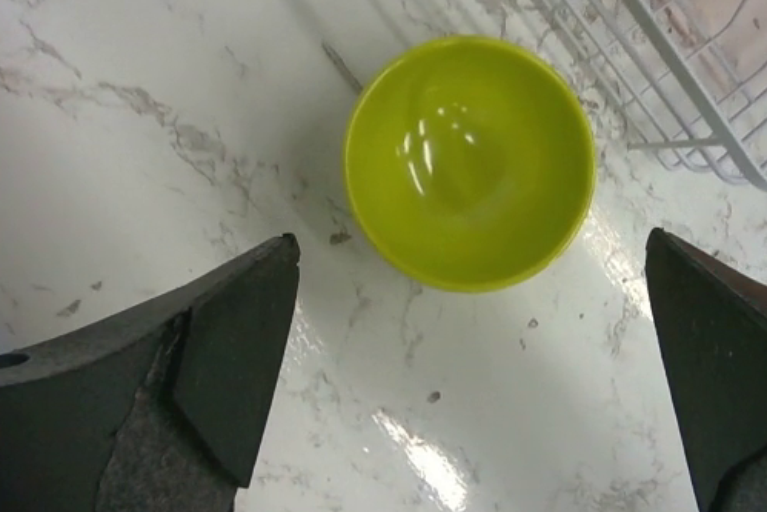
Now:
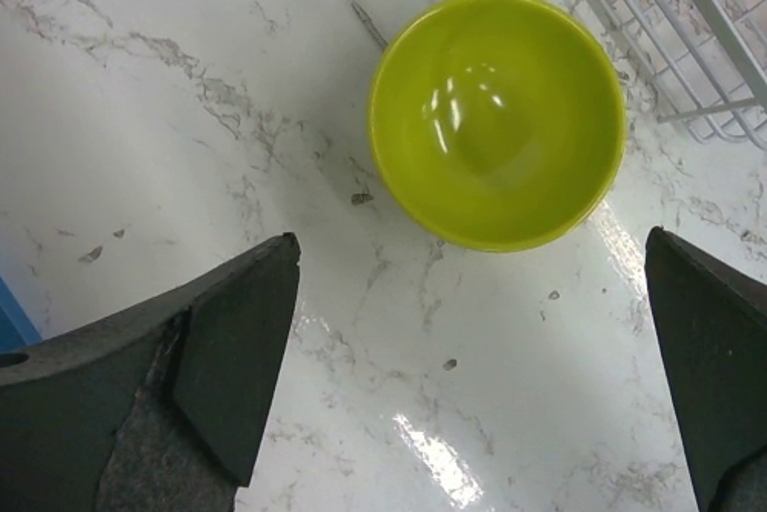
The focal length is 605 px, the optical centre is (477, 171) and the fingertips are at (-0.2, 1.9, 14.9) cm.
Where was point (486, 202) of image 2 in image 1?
[463, 239]
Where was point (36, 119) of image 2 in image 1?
[5, 174]
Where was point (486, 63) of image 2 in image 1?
[457, 103]
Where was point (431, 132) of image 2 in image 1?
[405, 173]
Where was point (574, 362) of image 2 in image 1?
[554, 387]
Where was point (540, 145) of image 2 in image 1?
[513, 181]
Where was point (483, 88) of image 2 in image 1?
[455, 127]
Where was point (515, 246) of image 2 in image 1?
[492, 285]
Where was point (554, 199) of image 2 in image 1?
[529, 235]
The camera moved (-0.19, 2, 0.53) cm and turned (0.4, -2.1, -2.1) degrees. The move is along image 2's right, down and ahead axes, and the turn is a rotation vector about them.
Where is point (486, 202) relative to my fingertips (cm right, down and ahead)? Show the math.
Match in image 1: (463, 239)
Lens distortion: small
Without the rotation = (463, 239) rotated by (-0.4, 2.1, 2.1) degrees = (483, 243)
Disparity in y = 243 − 202 = 41 px
Pixels from centre = 243 − 171 = 72 px
Depth = (focal length × move down − pixels from centre × move ahead) ÷ disparity = (605 × 2 − 72 × 0.53) ÷ 41 = (1210 − 38.16) ÷ 41 = 1171.84 ÷ 41 = 28.6 cm
Right of the camera = (x − centre x) × depth ÷ focal length = (486 − 477) × 28.6 ÷ 605 = 0.4 cm
Down from the camera = (y − centre y) × depth ÷ focal length = (202 − 171) × 28.6 ÷ 605 = 1.5 cm
Offset = (right, down, depth) − fingertips = (0.4, 1.5, 28.6) − (-0.2, 1.9, 14.9) = (0.6, -0.4, 13.7) cm
Would the fingertips close on that exact spot? no
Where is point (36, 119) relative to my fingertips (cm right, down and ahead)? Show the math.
Match in image 1: (5, 174)
Lens distortion: small
Without the rotation = (5, 174) rotated by (-0.4, 2.1, 2.1) degrees = (40, 162)
Disparity in y = 162 − 119 = 43 px
Pixels from centre = 162 − 171 = -9 px
Depth = (focal length × move down − pixels from centre × move ahead) ÷ disparity = (605 × 2 − (-9) × 0.53) ÷ 43 = (1210 − (-4.77)) ÷ 43 = 1214.77 ÷ 43 = 28.3 cm
Right of the camera ≈ -20.9 cm
Down from the camera ≈ -2.4 cm
Offset = (right, down, depth) − fingertips = (-20.9, -2.4, 28.3) − (-0.2, 1.9, 14.9) = (-20.7, -4.3, 13.4) cm
Would the fingertips close on that exact spot? no
